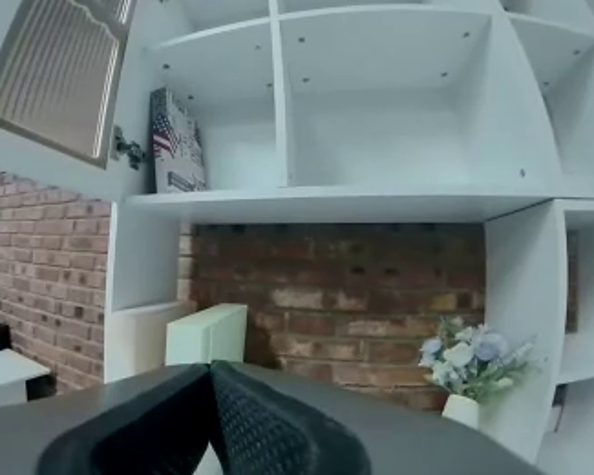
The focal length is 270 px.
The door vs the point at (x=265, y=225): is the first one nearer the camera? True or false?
True
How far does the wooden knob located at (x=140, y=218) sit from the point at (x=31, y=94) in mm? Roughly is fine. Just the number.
Not in frame
